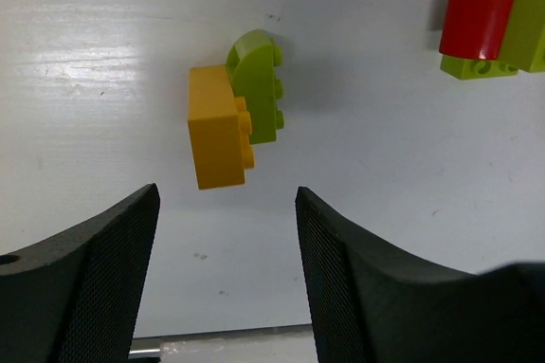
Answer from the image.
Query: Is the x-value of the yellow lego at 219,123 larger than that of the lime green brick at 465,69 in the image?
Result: No.
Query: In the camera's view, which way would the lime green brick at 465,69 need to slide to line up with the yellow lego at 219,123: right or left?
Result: Left.
